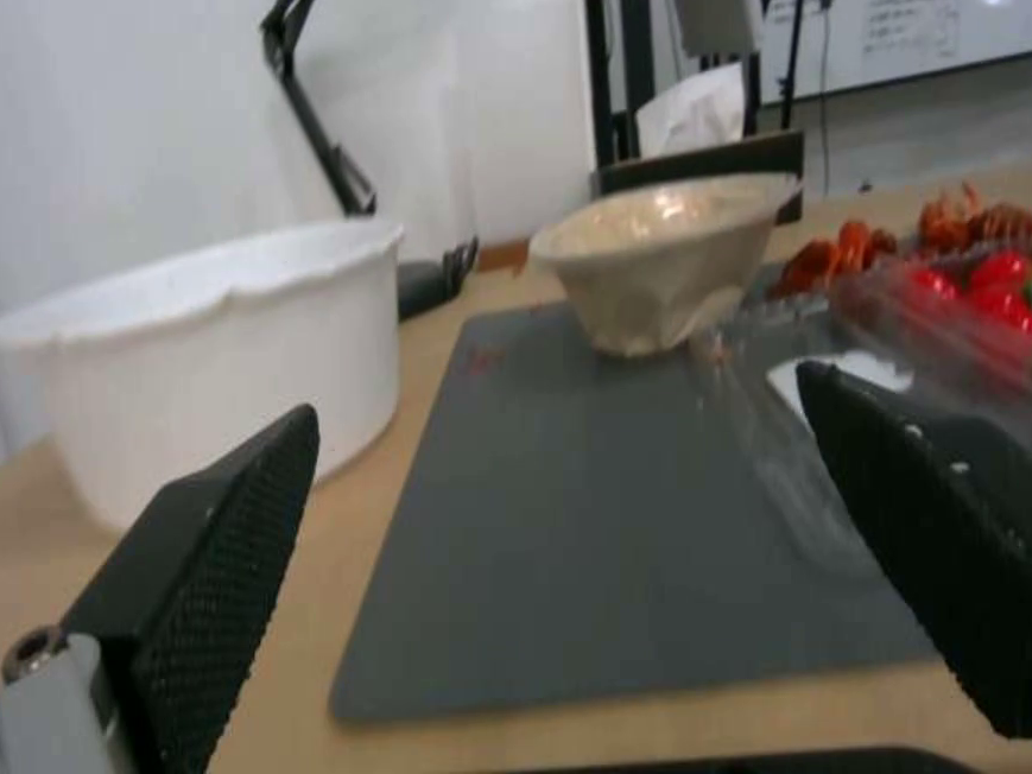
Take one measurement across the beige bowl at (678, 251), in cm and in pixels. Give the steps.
True size ≈ 16.6 cm
Endpoints: (574, 305), (798, 189)
Size in pixels = √((798 - 574)² + (305 - 189)²) = 252 px
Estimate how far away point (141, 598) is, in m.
0.072
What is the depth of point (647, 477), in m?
0.266
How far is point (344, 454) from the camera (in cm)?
33.3
